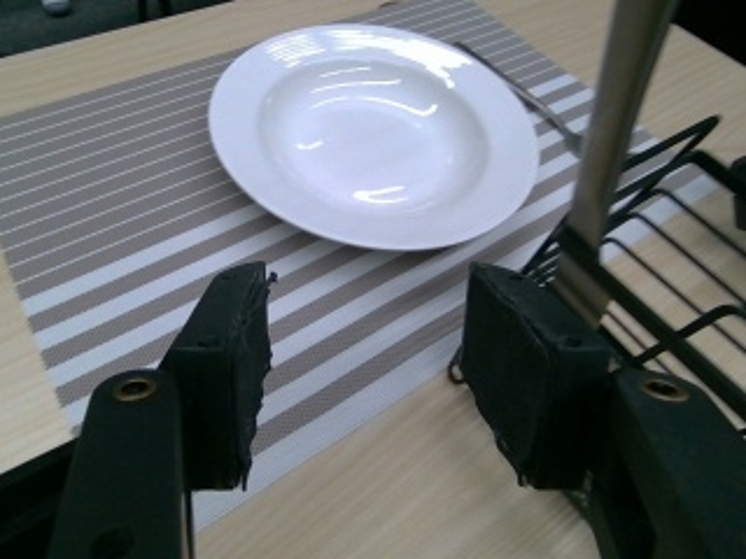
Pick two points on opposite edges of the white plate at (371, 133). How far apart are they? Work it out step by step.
Physical span: about 20.8 cm
Edge pixels: (210, 104), (537, 169)
Apparent span = sqrt((537 - 210)^2 + (169 - 104)^2) = 333 px
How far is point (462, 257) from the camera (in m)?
0.314
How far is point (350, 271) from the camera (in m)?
0.300
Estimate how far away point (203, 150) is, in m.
0.342
